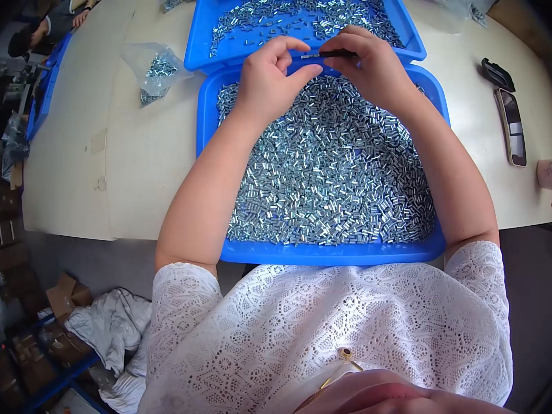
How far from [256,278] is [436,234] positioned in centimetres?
28.1

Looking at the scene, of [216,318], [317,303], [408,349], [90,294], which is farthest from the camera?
[90,294]

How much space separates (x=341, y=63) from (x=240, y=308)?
0.301 m

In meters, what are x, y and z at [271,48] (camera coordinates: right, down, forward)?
(-0.003, -0.165, 0.177)

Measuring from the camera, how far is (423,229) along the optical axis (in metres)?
0.271

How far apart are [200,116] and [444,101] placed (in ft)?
1.237

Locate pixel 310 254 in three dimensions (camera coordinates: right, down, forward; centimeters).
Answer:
(5.2, 7.1, 30.8)

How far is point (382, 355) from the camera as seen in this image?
0.144 meters

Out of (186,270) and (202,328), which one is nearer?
(202,328)

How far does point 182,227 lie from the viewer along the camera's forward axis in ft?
0.779

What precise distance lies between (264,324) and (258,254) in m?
0.129

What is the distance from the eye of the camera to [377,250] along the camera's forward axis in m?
0.291

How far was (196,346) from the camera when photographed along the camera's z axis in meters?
0.150

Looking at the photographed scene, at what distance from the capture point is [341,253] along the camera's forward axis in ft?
0.995

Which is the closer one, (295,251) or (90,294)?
(295,251)

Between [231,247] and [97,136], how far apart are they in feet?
1.503

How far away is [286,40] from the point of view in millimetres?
176

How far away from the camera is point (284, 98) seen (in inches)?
8.31

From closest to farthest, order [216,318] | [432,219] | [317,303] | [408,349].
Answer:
[408,349] → [216,318] → [317,303] → [432,219]

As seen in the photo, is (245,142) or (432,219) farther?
(432,219)

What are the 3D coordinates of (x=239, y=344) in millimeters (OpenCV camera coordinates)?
(-36, 138, 180)

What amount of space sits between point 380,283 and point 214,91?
0.363m

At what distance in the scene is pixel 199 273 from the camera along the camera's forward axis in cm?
24.0
